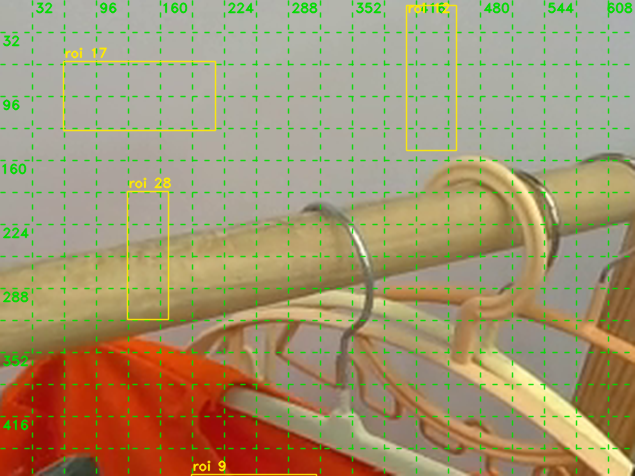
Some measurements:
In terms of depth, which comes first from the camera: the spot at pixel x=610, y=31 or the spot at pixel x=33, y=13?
The spot at pixel x=33, y=13

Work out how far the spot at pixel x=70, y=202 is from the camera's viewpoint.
55.5 cm

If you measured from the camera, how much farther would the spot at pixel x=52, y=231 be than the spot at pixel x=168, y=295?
28.6 cm

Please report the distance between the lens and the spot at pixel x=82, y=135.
54.0 cm

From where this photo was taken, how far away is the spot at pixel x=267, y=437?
36.5 cm

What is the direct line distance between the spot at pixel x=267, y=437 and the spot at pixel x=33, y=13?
27.7 cm

